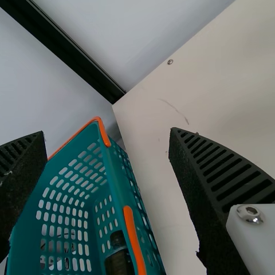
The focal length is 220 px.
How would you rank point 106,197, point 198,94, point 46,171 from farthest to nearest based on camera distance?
point 106,197, point 46,171, point 198,94

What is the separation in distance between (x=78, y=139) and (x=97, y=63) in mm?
179

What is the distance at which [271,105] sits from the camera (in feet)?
0.998

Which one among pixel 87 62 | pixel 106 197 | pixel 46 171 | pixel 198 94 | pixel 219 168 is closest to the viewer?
pixel 219 168

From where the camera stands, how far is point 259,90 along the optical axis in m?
0.324

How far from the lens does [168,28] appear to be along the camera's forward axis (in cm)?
49.9

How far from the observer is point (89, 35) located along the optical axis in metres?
0.465

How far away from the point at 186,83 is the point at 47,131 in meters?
0.394

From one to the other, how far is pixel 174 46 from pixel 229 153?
1.584 feet

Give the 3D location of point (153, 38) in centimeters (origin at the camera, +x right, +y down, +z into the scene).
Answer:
(3.7, -22.5, 50.4)

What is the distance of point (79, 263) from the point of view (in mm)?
463

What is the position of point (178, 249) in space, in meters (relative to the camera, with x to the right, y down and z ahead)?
(0.052, 0.142, 0.287)

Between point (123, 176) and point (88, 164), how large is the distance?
206mm

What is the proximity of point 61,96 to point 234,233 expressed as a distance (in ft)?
1.767

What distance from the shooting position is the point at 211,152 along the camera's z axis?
4.14 inches

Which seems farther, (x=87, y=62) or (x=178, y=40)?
(x=178, y=40)

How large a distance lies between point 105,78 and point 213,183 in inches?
17.42

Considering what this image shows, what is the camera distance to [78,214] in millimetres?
557

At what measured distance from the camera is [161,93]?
1.456 ft

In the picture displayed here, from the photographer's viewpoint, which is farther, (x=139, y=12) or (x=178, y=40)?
(x=178, y=40)

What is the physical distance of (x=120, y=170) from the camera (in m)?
0.360

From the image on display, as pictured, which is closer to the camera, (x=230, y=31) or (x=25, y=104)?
(x=230, y=31)

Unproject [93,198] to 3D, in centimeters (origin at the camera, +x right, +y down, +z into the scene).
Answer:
(-12.0, 16.4, 59.9)
